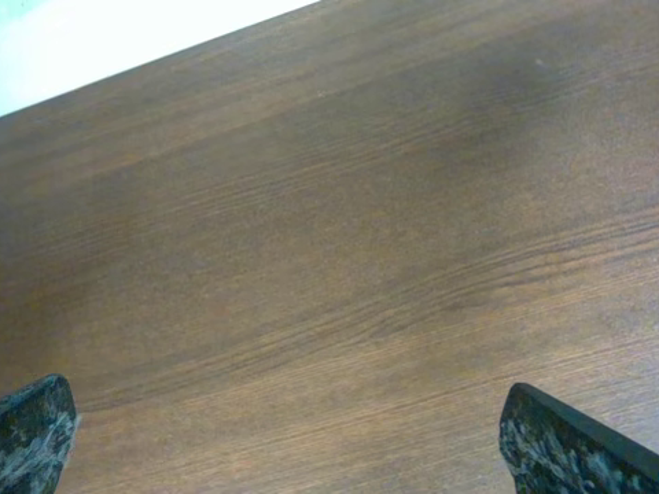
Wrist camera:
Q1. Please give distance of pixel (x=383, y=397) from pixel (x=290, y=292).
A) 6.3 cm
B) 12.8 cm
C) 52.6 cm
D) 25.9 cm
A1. B

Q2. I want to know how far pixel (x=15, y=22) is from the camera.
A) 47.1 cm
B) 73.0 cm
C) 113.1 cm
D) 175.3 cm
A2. A

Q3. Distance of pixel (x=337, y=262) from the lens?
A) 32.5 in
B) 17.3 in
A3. B

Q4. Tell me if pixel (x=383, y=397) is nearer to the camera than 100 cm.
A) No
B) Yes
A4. B

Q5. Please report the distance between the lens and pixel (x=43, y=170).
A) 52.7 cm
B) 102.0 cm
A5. A

